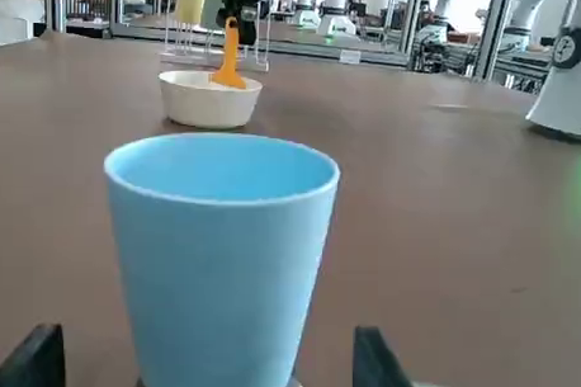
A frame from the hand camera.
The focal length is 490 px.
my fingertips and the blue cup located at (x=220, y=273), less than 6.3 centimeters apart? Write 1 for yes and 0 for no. 1
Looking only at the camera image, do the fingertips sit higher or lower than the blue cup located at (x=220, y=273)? lower
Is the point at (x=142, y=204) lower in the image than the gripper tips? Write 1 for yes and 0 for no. 0
